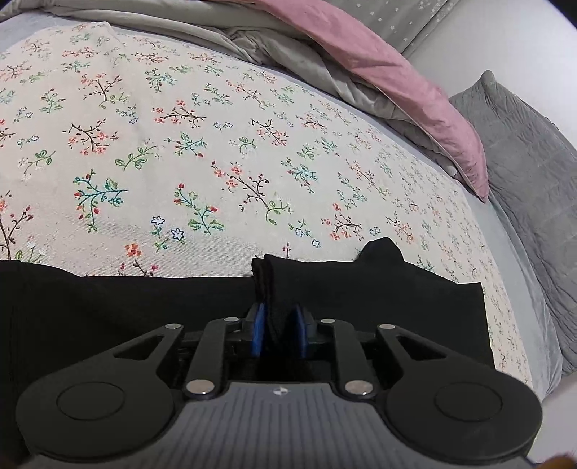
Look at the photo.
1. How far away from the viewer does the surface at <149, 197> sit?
About 17.7 cm.
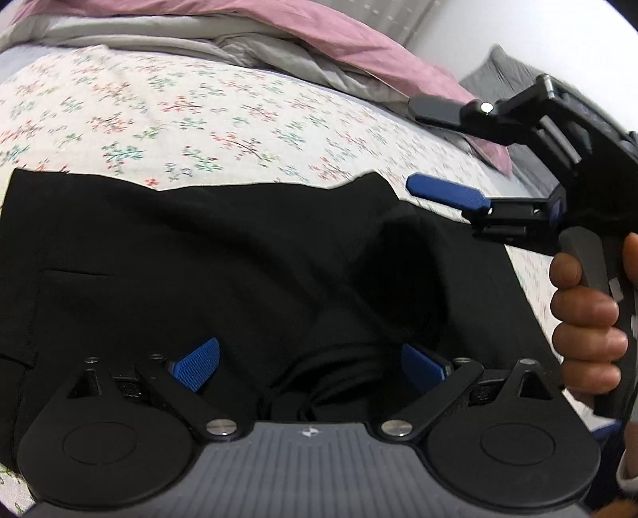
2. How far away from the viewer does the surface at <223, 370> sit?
About 13.7 cm.
